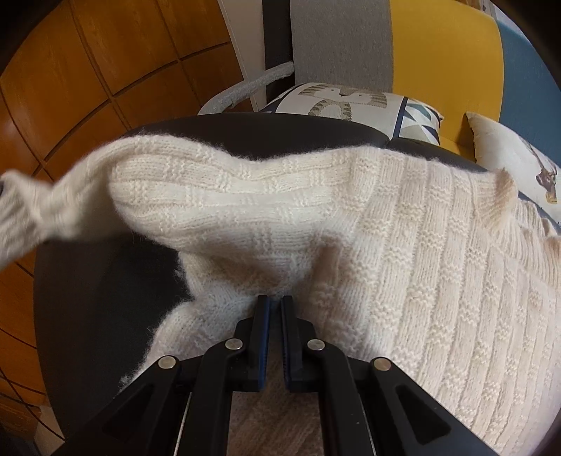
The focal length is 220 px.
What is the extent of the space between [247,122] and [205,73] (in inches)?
36.82

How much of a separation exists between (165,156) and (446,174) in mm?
201

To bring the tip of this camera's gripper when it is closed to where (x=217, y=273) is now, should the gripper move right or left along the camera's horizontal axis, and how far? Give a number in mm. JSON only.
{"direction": "left", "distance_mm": 39}

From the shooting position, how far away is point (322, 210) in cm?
13.7

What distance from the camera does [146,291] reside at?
0.150 m

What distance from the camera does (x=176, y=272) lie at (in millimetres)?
151

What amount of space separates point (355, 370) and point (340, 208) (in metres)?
0.100

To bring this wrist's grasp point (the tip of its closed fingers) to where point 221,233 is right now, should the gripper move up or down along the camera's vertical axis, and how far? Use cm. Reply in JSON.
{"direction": "up", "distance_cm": 4.3}

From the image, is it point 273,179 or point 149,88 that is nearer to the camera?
point 273,179

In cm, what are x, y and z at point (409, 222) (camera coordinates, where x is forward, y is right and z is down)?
(11.9, 8.5, -1.4)

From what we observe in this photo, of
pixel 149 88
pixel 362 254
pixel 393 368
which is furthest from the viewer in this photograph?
pixel 149 88

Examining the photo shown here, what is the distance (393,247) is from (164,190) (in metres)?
0.139

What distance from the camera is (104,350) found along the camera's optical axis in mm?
126

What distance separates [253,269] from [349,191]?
85 mm

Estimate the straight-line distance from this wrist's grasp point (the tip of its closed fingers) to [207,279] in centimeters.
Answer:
4.9

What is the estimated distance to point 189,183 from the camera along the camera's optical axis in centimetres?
12.3

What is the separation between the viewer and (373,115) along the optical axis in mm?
386

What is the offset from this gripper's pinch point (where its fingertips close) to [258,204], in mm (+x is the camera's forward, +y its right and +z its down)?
(7, -12, -62)

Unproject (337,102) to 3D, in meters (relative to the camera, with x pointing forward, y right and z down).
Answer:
(0.434, 0.151, -0.349)

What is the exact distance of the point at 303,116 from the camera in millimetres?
266

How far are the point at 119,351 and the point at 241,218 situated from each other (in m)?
0.146

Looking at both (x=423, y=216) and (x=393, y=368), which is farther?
(x=423, y=216)

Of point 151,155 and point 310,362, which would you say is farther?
point 151,155

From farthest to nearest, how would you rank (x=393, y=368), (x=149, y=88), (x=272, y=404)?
(x=149, y=88), (x=272, y=404), (x=393, y=368)

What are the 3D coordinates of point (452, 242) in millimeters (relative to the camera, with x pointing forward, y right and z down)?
(107, 115, -1)

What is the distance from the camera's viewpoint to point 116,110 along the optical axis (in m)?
0.571

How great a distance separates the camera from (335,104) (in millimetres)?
433
